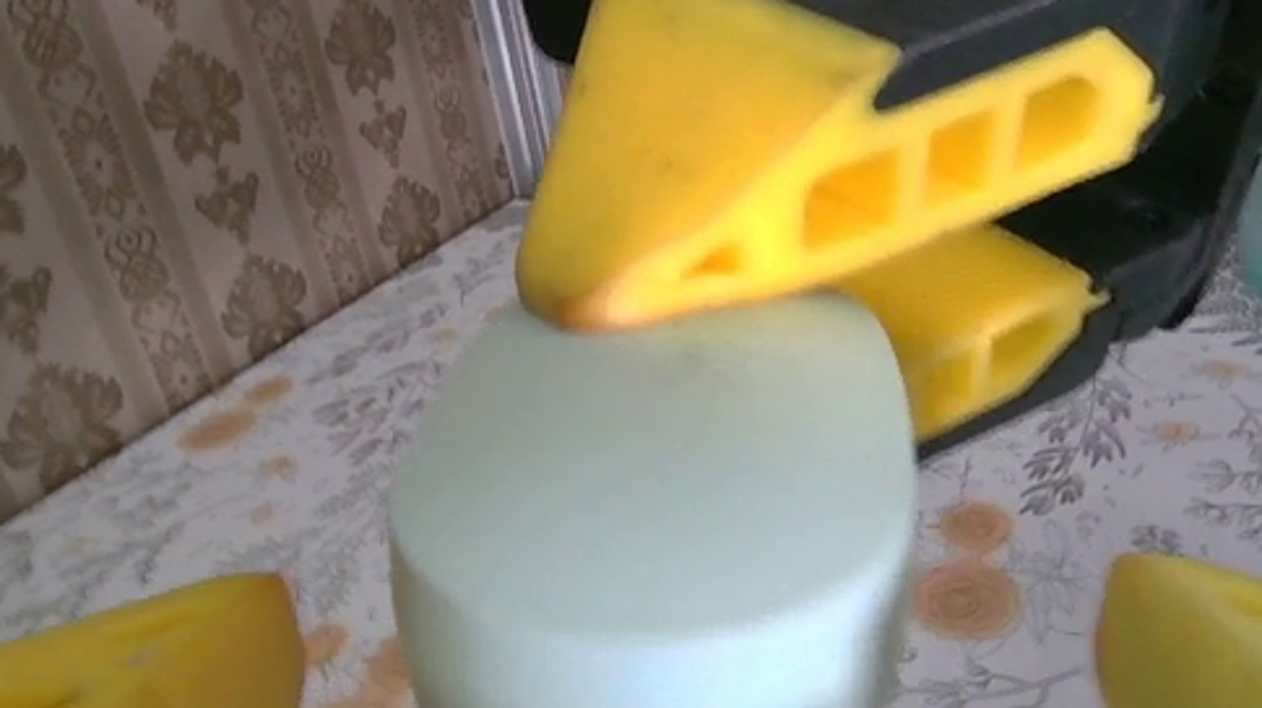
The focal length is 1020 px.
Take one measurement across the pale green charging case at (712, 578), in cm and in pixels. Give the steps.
Real span ≈ 3.7 cm
Edge pixels: (394, 593), (909, 570)
Span in pixels = √((909 - 394)² + (593 - 570)²) = 516 px
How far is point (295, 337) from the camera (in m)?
0.673
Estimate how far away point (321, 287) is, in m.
0.692
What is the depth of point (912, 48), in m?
0.083
